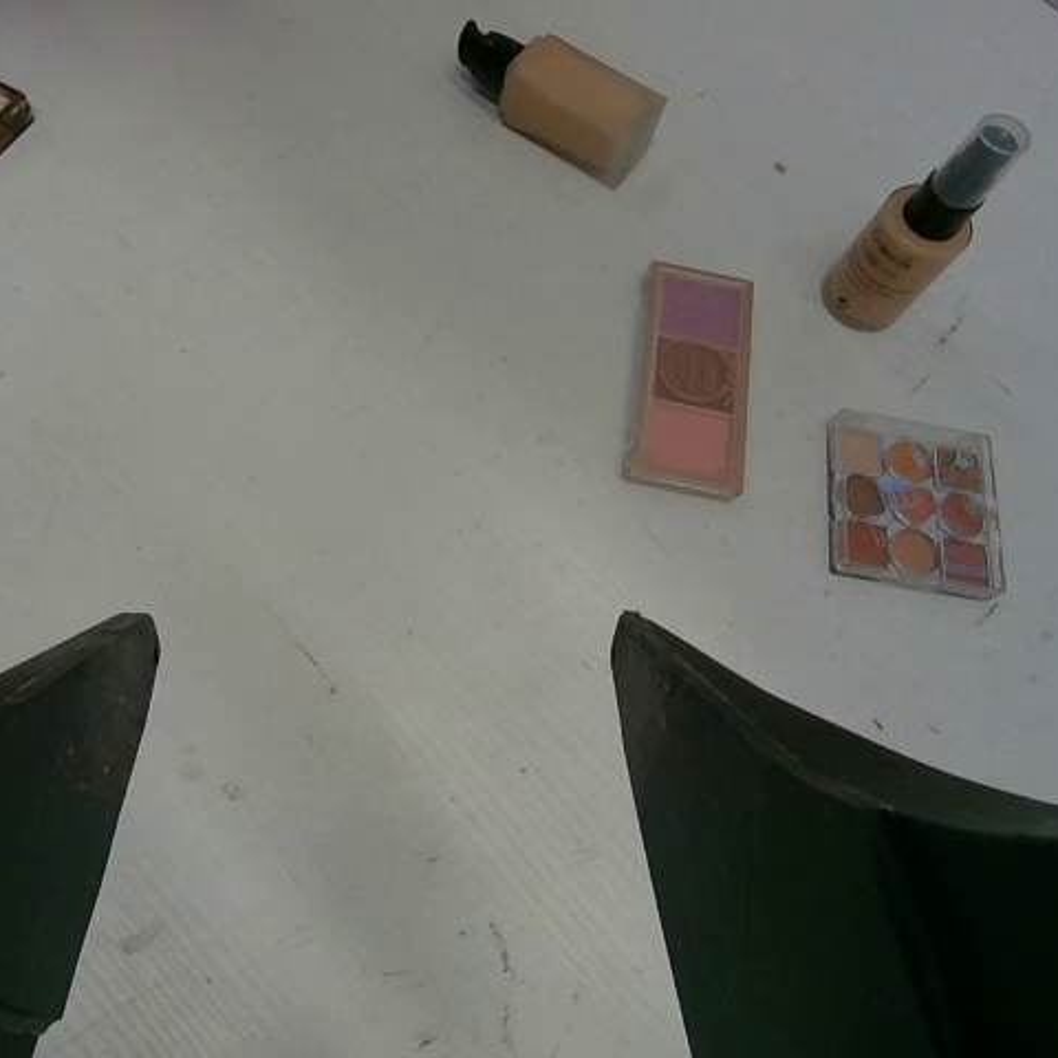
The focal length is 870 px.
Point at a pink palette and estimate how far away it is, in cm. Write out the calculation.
Location: (691, 413)
Endpoints: (645, 374), (745, 387)
Span in pixels = sqrt((745 - 645)^2 + (387 - 374)^2) = 101 px
Real span ≈ 4.3 cm
Depth = focal length * real span / span in pixels = 870 * 4.3 / 101 = 37.0 cm
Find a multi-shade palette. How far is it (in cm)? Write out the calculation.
Location: (915, 523)
Endpoints: (829, 504), (995, 504)
Span in pixels = 995 - 829 = 166 px
Real span ≈ 7.0 cm
Depth = focal length * real span / span in pixels = 870 * 7.0 / 166 = 36.7 cm
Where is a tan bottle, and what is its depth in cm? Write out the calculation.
Location: (915, 236)
Endpoints: (897, 189), (960, 253)
Span in pixels = sqrt((960 - 897)^2 + (253 - 189)^2) = 90 px
Real span ≈ 3.6 cm
Depth = focal length * real span / span in pixels = 870 * 3.6 / 90 = 34.8 cm
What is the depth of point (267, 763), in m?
0.296
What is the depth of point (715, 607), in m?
0.329
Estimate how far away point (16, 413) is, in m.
0.337
